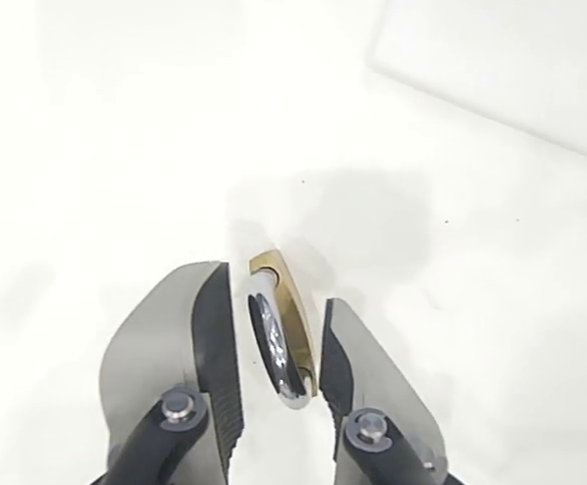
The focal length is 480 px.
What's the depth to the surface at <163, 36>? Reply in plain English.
Along the camera's viewing axis, the surface at <163, 36> is 16.7 cm out.

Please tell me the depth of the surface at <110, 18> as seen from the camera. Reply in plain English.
The surface at <110, 18> sits 16.7 cm from the camera.

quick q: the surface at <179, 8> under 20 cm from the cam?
yes

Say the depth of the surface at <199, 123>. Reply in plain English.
The surface at <199, 123> sits 16.8 cm from the camera.

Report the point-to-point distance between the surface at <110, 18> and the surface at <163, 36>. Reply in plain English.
The surface at <163, 36> lies at a distance from the surface at <110, 18> of about 1.9 cm.

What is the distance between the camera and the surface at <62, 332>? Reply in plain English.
The surface at <62, 332> is at a depth of 17.2 cm.

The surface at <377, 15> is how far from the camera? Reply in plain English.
The z-distance from the camera to the surface at <377, 15> is 16.5 cm.

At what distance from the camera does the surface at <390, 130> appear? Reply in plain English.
The surface at <390, 130> has a depth from the camera of 16.6 cm.

